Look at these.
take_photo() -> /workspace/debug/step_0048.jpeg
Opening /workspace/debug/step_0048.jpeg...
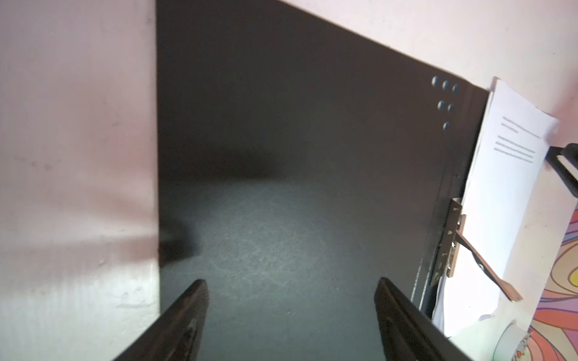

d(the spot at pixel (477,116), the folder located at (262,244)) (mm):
243
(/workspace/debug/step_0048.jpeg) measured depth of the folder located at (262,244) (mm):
128
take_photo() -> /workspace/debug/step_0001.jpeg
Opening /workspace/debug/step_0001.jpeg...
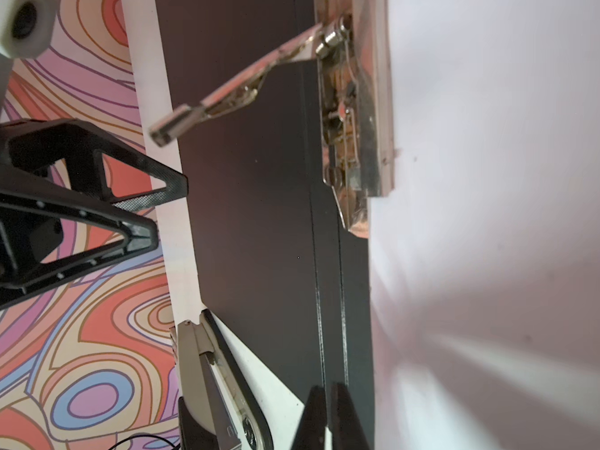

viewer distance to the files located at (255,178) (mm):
184
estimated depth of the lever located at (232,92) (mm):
90
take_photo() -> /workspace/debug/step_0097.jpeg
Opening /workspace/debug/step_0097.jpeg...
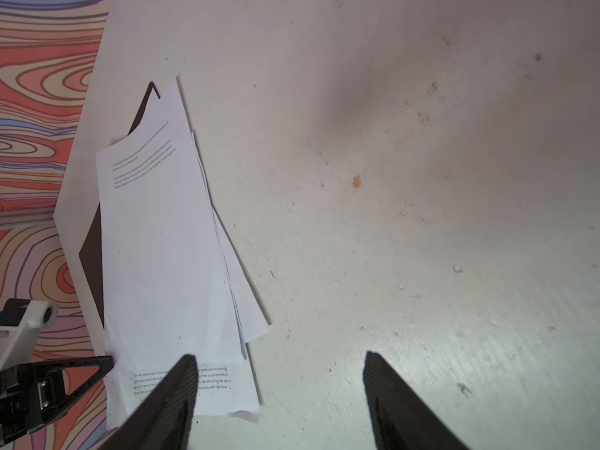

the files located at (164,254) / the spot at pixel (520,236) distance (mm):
361
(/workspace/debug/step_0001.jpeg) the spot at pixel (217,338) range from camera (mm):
315
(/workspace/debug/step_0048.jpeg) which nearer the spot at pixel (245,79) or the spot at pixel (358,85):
spot at pixel (245,79)
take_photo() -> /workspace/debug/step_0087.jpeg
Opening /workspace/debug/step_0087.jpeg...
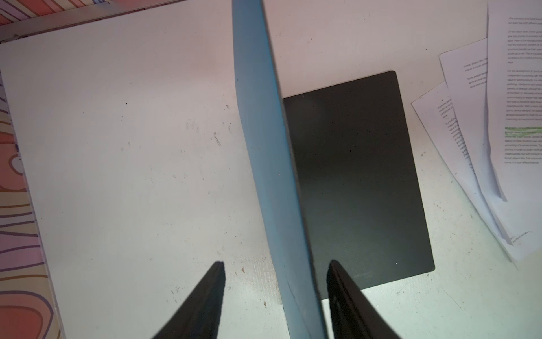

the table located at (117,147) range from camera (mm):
299
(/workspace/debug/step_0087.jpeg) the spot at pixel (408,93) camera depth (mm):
301
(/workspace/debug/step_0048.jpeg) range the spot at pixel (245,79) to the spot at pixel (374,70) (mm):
88
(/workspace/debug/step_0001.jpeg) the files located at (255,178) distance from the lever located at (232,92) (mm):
95
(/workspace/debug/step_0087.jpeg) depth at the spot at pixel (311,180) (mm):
301
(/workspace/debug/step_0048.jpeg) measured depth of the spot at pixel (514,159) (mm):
275
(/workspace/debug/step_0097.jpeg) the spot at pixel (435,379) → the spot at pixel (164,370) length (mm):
365
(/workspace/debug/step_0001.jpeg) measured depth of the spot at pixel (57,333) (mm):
550
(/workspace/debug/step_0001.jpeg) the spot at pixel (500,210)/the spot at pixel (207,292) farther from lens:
spot at pixel (207,292)
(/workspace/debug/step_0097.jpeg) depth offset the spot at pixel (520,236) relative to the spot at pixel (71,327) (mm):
-498
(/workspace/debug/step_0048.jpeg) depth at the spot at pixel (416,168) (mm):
181
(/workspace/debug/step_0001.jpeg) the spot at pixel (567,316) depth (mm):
60
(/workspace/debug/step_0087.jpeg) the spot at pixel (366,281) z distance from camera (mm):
306
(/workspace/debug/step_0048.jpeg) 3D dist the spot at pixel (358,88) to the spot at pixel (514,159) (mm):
290
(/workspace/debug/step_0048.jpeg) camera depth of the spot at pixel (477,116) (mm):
210
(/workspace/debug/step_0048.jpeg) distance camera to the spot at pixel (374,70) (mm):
137
